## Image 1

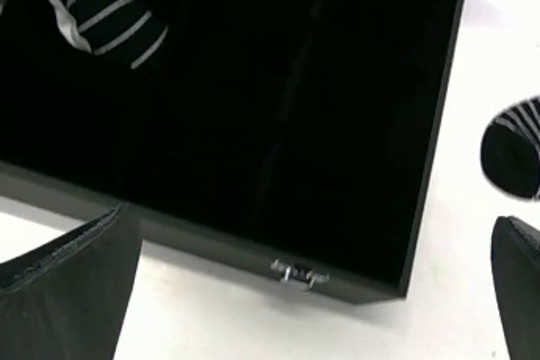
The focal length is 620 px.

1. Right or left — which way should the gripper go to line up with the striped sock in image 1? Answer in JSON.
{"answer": "left"}
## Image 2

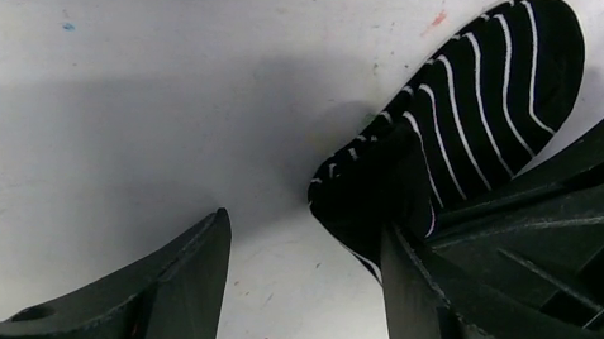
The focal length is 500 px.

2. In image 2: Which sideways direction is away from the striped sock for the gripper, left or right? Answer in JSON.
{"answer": "left"}
